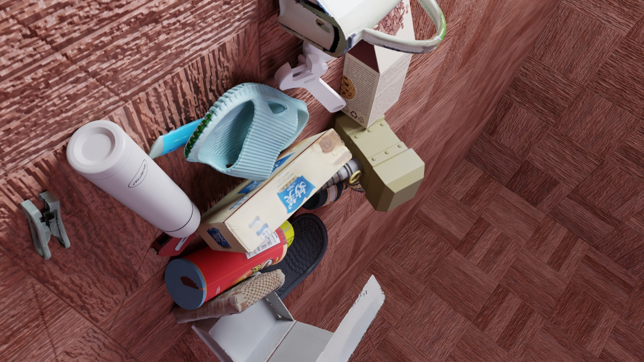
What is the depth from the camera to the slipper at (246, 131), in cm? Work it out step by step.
Edge pixels: (277, 89), (218, 171)
Actual size parallel to the image plane ≈ 13.0 cm
Apparent size = √((277 − 218)² + (171 − 89)²) = 101 px
Focal length ≈ 460 px
Depth = focal length × actual size / apparent size = 460 × 13.0 / 101 = 59.2 cm
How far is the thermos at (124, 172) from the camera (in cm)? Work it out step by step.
Edge pixels: (79, 128), (187, 236)
Actual size parallel to the image plane ≈ 16.5 cm
Apparent size = √((187 − 79)² + (236 − 128)²) = 153 px
Depth = focal length × actual size / apparent size = 460 × 16.5 / 153 = 49.6 cm
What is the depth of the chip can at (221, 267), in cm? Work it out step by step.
Edge pixels: (166, 288), (293, 239)
Actual size parallel to the image plane ≈ 22.9 cm
Apparent size = √((293 − 166)² + (288 − 239)²) = 136 px
Depth = focal length × actual size / apparent size = 460 × 22.9 / 136 = 77.5 cm
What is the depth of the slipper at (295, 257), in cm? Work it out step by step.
Edge pixels: (320, 219), (275, 292)
Actual size parallel to the image plane ≈ 19.9 cm
Apparent size = √((320 − 275)² + (292 − 219)²) = 86 px
Depth = focal length × actual size / apparent size = 460 × 19.9 / 86 = 106.4 cm
